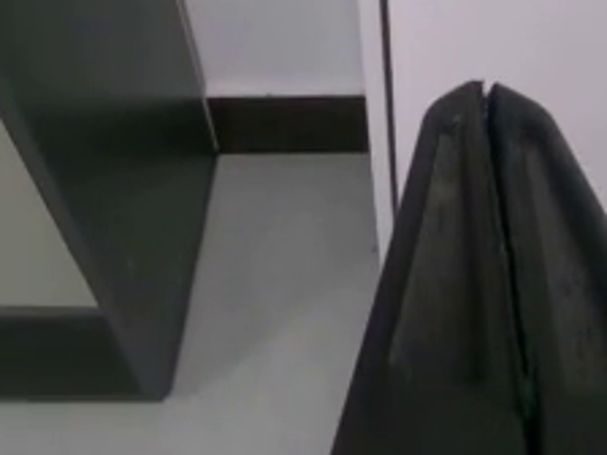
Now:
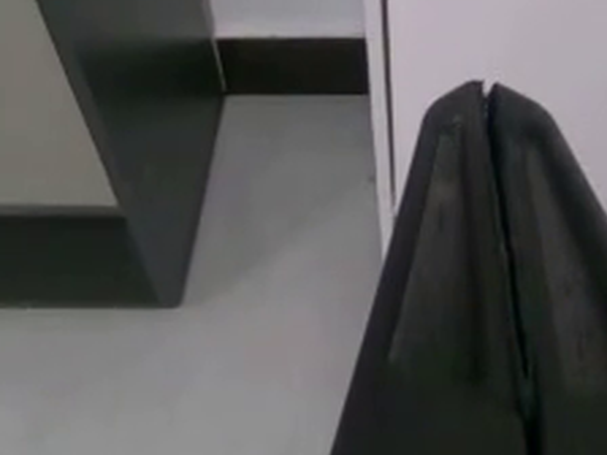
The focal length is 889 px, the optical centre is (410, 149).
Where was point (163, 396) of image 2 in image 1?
out of view
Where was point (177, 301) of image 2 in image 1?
[166, 391]
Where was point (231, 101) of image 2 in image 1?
[224, 161]
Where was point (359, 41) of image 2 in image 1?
[360, 97]
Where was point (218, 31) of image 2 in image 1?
[208, 89]
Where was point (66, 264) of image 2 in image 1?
[44, 354]
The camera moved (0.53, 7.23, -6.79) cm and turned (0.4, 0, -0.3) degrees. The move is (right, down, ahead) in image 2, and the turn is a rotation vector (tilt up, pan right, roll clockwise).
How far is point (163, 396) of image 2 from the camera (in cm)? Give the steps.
Same point in image 1: out of view, so can't triangulate
Depth: about 78.4 cm
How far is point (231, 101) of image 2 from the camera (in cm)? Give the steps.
Same point in image 1: (224, 161)
Lens distortion: small
Corrected for the turn = (224, 161) rotated by (-0.4, 0, 0.3) degrees = (224, 166)
Disparity in y = 166 - 101 = 65 px
Pixels from centre = 166 - 149 = 17 px
Depth = (focal length * move down - pixels from centre * move ahead) / disparity = (889 * 7.23 - 17 * (-6.79)) / 65 = (6427.47 - (-115.43)) / 65 = 6542.9 / 65 = 100.7 cm
